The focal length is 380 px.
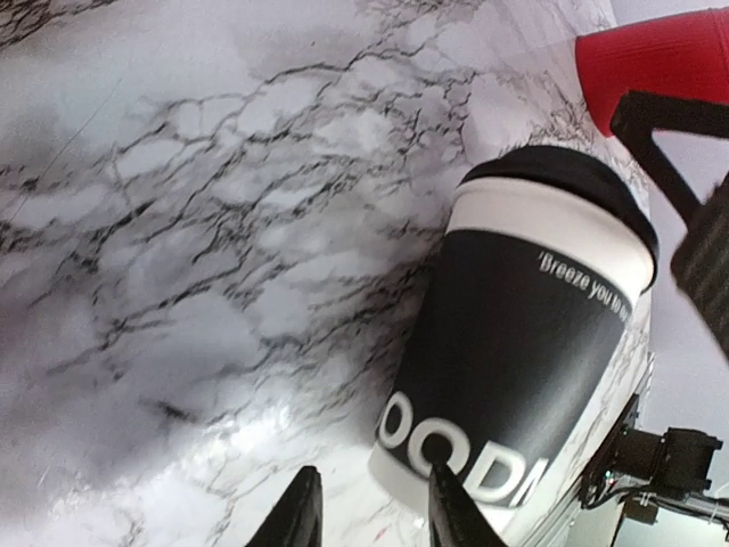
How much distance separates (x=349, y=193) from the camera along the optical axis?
5.42 inches

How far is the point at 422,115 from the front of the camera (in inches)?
6.21

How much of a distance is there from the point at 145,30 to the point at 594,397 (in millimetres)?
418

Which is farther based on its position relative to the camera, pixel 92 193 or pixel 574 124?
pixel 574 124

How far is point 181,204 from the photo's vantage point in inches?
4.02

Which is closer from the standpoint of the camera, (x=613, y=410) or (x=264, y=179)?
(x=264, y=179)

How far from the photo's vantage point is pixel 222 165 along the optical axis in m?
0.109

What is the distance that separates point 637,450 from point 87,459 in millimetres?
525

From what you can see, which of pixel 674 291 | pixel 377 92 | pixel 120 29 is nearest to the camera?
pixel 120 29

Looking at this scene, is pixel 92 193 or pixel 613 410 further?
pixel 613 410

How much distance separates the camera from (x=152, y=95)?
3.64 inches

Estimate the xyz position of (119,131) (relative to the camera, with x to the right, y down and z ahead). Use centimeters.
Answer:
(-7.2, -4.3, 8.8)

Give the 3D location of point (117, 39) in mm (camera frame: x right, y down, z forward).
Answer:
(-76, -73, 82)

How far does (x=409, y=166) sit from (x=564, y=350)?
95 millimetres

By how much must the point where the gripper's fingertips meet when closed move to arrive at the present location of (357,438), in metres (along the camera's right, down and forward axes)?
(-0.007, 0.011, 0.055)

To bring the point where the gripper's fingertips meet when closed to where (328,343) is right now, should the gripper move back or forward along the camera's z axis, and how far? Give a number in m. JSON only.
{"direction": "forward", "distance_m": 0.044}

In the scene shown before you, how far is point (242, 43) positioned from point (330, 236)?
0.075 m

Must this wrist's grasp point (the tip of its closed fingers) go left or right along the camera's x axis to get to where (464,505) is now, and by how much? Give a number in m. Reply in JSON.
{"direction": "right", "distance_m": 0.019}

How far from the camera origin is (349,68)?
133mm

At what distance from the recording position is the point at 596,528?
46.1 cm

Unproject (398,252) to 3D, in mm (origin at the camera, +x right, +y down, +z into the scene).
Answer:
(11, -12, 154)

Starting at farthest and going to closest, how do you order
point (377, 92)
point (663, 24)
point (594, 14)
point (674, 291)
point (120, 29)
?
1. point (674, 291)
2. point (594, 14)
3. point (663, 24)
4. point (377, 92)
5. point (120, 29)

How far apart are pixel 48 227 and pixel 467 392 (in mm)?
129

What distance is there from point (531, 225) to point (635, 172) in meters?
0.405

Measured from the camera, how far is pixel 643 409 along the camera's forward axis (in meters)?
0.543

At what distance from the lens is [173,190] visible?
0.100 metres

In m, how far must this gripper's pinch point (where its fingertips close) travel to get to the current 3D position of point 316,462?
0.052
